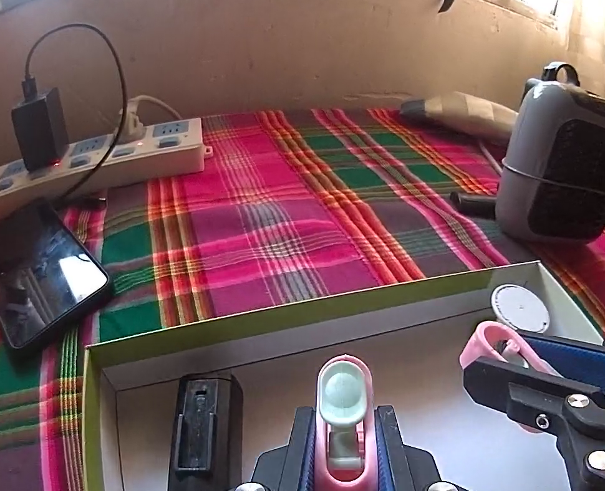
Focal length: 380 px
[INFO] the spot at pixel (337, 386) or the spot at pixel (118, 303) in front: spot at pixel (337, 386)
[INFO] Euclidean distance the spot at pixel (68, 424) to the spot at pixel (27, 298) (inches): 4
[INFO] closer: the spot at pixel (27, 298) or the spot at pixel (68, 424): spot at pixel (68, 424)
